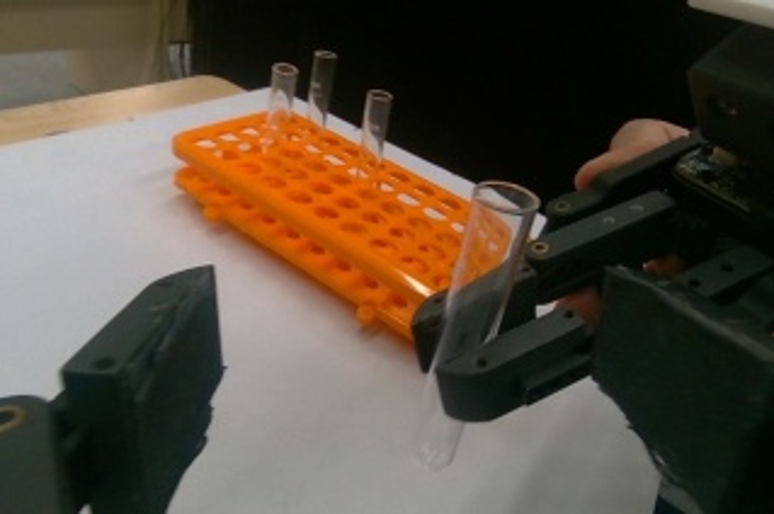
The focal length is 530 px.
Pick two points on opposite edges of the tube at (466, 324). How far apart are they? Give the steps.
Actual size ≈ 1.4 cm
Endpoints: (445, 318), (497, 333)
Apparent size = √((497 - 445)² + (333 - 318)²) = 54 px
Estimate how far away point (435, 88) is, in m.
1.148
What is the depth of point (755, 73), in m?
0.136
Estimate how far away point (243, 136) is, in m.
0.394
